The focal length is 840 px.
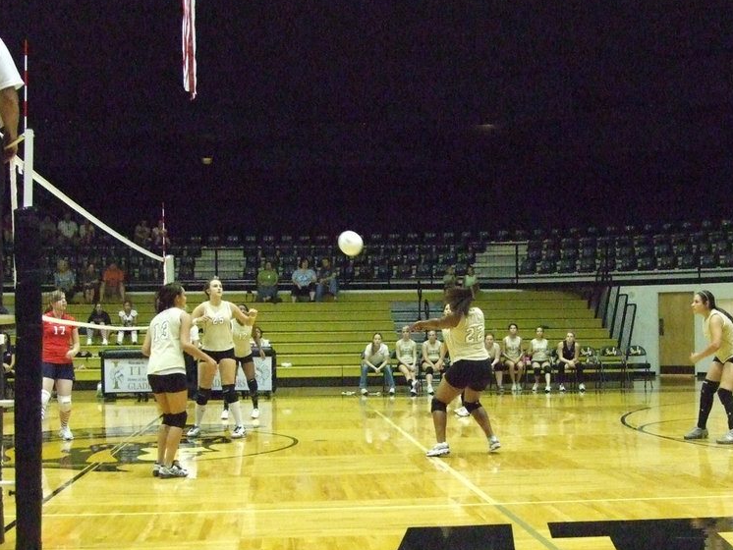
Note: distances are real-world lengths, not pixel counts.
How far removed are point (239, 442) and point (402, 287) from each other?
15030mm

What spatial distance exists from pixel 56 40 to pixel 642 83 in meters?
15.0

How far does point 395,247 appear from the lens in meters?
25.8

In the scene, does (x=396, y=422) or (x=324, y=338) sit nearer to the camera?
(x=396, y=422)

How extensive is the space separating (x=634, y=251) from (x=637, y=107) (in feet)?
14.5

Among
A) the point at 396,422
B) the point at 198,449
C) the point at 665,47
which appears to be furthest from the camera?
the point at 665,47

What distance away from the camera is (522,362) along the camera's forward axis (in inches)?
746

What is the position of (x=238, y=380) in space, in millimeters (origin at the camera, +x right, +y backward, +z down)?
(-2676, -17457, 2205)

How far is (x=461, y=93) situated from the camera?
906 inches

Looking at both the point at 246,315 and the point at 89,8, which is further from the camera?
the point at 89,8

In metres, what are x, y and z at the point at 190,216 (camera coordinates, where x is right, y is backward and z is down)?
(-5.77, -27.37, -1.91)

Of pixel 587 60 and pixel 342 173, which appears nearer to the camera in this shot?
pixel 587 60

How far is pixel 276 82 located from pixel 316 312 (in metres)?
6.29

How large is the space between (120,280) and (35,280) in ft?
59.3

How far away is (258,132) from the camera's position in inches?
985

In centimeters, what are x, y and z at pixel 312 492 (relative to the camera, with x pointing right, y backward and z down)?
(-42, -654, 170)

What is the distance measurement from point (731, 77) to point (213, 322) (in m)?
17.6

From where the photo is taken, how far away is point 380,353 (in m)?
18.6

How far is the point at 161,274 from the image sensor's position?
76.0ft

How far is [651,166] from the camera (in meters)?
26.6

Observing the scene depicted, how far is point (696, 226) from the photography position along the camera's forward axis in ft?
81.2

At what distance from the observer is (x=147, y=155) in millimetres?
26252

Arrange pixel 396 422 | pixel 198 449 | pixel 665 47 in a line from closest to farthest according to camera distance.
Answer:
pixel 198 449, pixel 396 422, pixel 665 47
